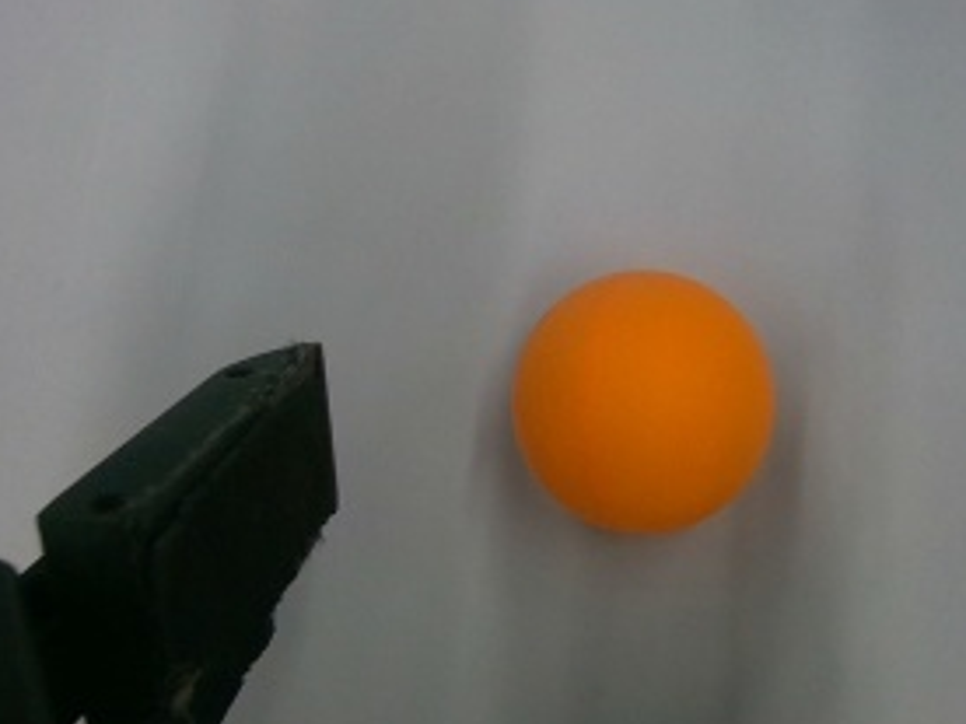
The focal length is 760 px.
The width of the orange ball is 3.8 centimetres.
